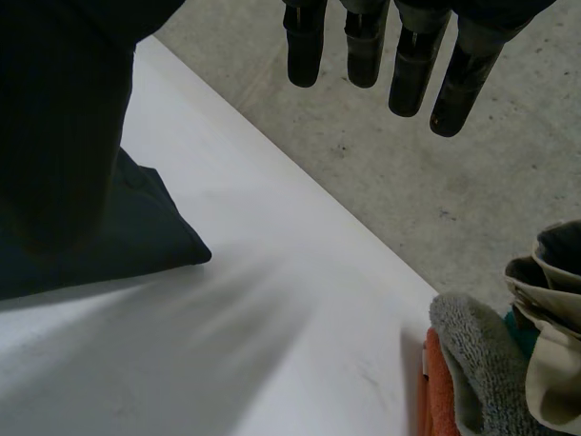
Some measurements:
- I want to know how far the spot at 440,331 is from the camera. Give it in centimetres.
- Around 30.6 centimetres
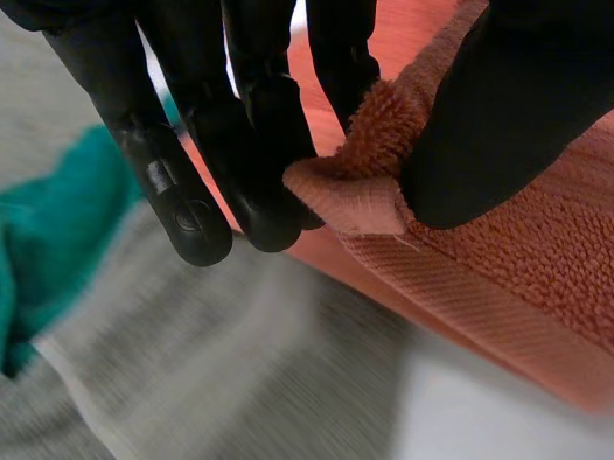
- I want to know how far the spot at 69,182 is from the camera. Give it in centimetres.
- Around 40.1 centimetres
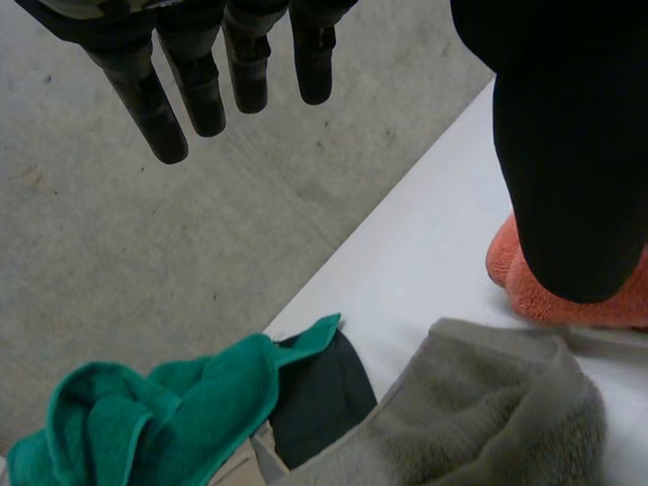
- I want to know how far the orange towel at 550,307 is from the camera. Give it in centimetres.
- Around 22.5 centimetres
